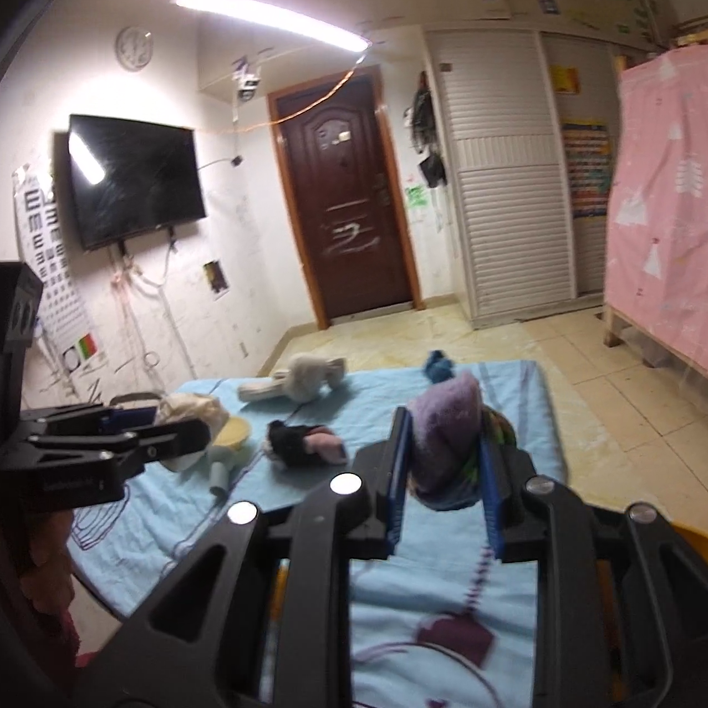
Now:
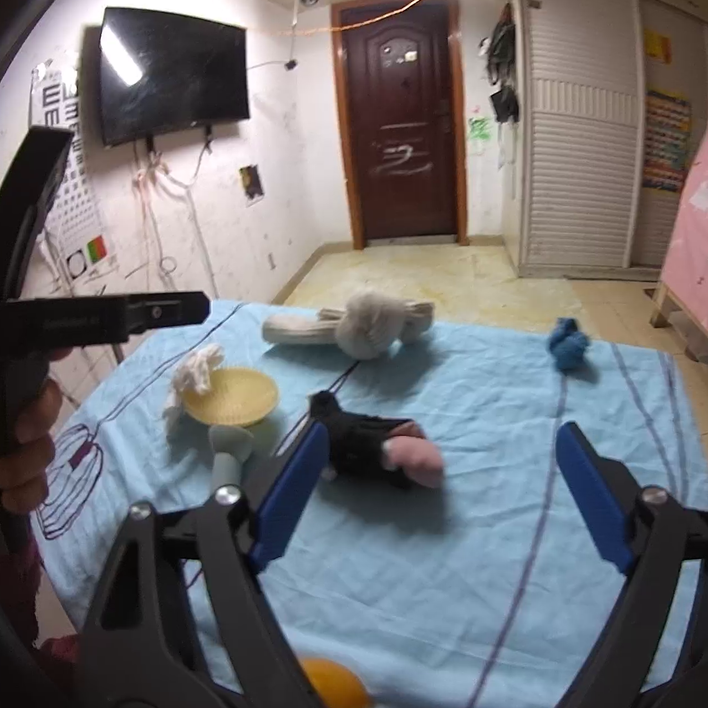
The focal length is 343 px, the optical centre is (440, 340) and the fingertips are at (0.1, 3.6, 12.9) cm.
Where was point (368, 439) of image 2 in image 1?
[295, 435]
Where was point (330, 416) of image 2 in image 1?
[276, 429]
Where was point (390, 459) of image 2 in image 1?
[309, 446]
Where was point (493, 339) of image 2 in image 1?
[390, 376]
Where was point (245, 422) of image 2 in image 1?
[229, 444]
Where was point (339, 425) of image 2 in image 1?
[280, 432]
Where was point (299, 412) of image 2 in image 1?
[263, 438]
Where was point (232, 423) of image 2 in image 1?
[221, 444]
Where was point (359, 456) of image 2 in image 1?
[292, 447]
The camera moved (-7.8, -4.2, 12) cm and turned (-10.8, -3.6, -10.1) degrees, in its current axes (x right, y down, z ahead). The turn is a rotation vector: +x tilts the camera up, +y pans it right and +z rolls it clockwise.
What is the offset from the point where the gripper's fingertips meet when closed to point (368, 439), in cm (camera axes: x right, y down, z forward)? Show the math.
In image 1: (295, 435)
Lens distortion: significant, but it mostly cancels in the depth
Without the rotation = (295, 435) rotated by (10.8, 3.6, 10.1) degrees = (315, 344)
Disparity in y = 344 - 439 = -95 px
Pixels from centre = 344 - 340 = 4 px
Depth = (focal length * move down - pixels from centre * move ahead) / disparity = (343 * (-4.2) - 4 * 12) / (-95) = (-1440.6 - 48) / (-95) = -1488.6 / (-95) = 15.7 cm
Right of the camera ~ -3.5 cm
Down from the camera ~ 4.7 cm
Offset = (right, down, depth) - fingertips = (-3.5, 4.7, 15.7) - (0.1, 3.6, 12.9) = (-3.6, 1.1, 2.8) cm
Is that point where the fingertips would close? no
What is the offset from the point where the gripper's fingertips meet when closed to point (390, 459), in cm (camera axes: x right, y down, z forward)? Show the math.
In image 1: (309, 446)
Lens distortion: significant, but it mostly cancels in the depth
Without the rotation = (309, 446) rotated by (10.8, 3.6, 10.1) degrees = (327, 356)
Disparity in y = 356 - 459 = -103 px
Pixels from centre = 356 - 340 = 16 px
Depth = (focal length * move down - pixels from centre * move ahead) / disparity = (343 * (-4.2) - 16 * 12) / (-103) = (-1440.6 - 192) / (-103) = -1632.6 / (-103) = 15.9 cm
Right of the camera ~ -2.4 cm
Down from the camera ~ 5.8 cm
Offset = (right, down, depth) - fingertips = (-2.4, 5.8, 15.9) - (0.1, 3.6, 12.9) = (-2.5, 2.2, 3.0) cm
Is that point where the fingertips would close? no
